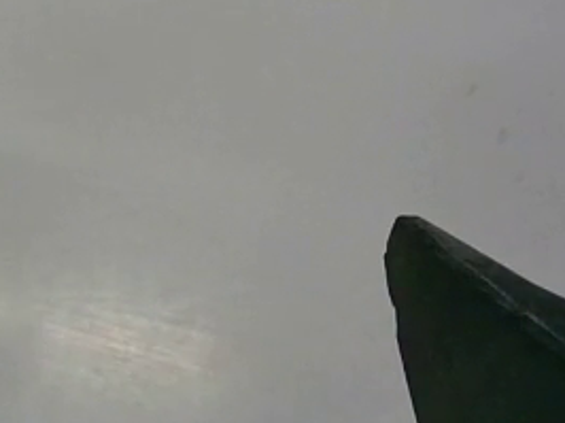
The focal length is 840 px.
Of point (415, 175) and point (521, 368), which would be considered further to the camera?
point (415, 175)

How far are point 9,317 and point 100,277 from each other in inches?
2.51

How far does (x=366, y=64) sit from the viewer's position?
55.6 centimetres

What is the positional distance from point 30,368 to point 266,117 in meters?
0.22

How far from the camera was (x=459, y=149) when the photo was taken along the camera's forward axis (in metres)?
0.54

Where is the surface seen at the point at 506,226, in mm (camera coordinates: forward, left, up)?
(527, -133, -8)

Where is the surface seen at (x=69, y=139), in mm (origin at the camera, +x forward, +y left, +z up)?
(551, 145, 49)

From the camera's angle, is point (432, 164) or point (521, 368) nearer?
point (521, 368)

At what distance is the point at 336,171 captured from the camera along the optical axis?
540 millimetres

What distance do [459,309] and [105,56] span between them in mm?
488

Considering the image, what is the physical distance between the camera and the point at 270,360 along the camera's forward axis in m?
0.51

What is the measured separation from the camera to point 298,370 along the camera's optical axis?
0.51 meters

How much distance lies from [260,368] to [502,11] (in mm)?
281

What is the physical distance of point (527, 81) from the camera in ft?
1.80

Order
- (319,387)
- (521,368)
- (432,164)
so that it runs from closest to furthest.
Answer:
(521,368)
(319,387)
(432,164)

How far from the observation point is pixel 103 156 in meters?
0.55

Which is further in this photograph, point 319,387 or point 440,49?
point 440,49

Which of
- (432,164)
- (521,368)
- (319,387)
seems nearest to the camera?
(521,368)

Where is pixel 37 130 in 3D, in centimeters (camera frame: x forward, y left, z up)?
(55.3, 16.8, 5.5)

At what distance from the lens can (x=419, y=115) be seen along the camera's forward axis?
547 mm

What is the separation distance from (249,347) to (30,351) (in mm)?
137

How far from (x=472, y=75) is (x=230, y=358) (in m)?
0.24

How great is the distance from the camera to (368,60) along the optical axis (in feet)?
1.83
